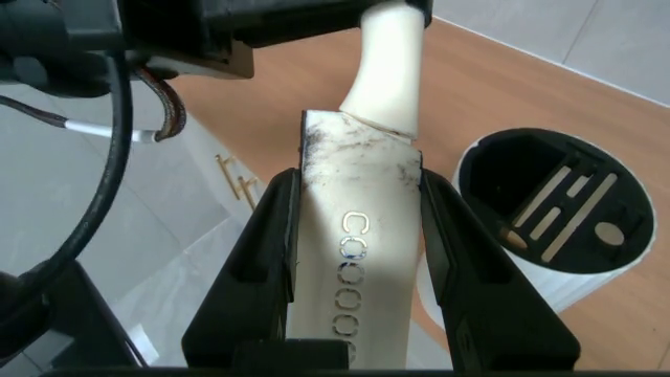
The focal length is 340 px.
Which of these is closer to the viewer: the spot at column 632, row 281 or the blade at column 360, row 209?
[A] the spot at column 632, row 281 [B] the blade at column 360, row 209
B
distance camera the spot at column 222, row 247
[A] 137.6 cm [B] 83.7 cm
A
Along the viewing direction, how far away is the spot at column 657, row 58?
[A] 111.5 cm [B] 57.0 cm
B
What's the range from the camera to the spot at column 179, row 143?
[A] 74.2 cm [B] 51.7 cm [C] 152.7 cm [D] 106.5 cm
D
At what distance from the camera does the spot at column 597, row 338 appear?
[A] 40.0 cm [B] 23.3 cm
A
Which one is less deep in the scene, the spot at column 489, row 106 or the spot at column 582, row 263?
[A] the spot at column 582, row 263 [B] the spot at column 489, row 106
A
